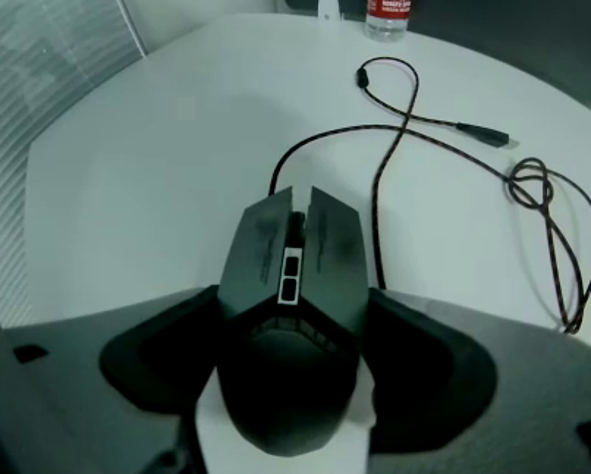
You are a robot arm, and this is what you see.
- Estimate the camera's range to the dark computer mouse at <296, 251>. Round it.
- 11 cm
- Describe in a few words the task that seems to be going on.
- gripping a computer mouse
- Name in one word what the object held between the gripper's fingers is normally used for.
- pointing
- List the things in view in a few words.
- mouse, cable, bottle, table, gripper
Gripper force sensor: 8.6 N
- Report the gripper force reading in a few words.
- 8.6 N
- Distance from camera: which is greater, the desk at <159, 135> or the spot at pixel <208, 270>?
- the desk at <159, 135>
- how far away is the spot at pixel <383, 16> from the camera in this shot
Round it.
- 19 cm
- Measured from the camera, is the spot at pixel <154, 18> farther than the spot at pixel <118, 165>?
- yes
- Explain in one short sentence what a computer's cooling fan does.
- It moves air through the computer to keep its parts from overheating.
